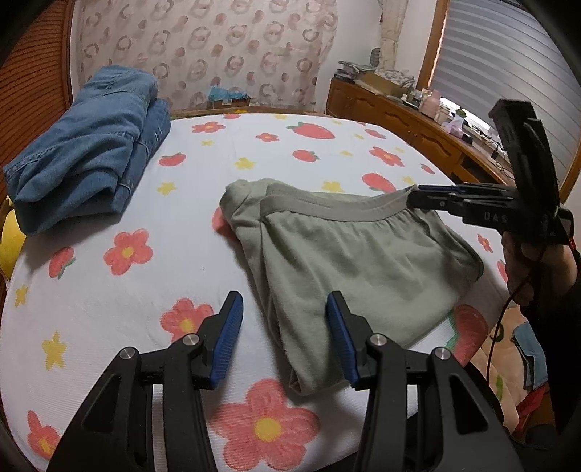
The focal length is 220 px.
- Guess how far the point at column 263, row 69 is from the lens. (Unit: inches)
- 57.9 inches.
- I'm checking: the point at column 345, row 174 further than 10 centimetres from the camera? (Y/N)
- Y.
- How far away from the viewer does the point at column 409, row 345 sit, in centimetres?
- 12.0 centimetres.
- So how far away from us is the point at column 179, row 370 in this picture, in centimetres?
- 6.4 centimetres.
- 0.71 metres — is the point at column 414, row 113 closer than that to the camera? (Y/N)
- N.
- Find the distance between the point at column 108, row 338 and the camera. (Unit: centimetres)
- 9.3 centimetres.
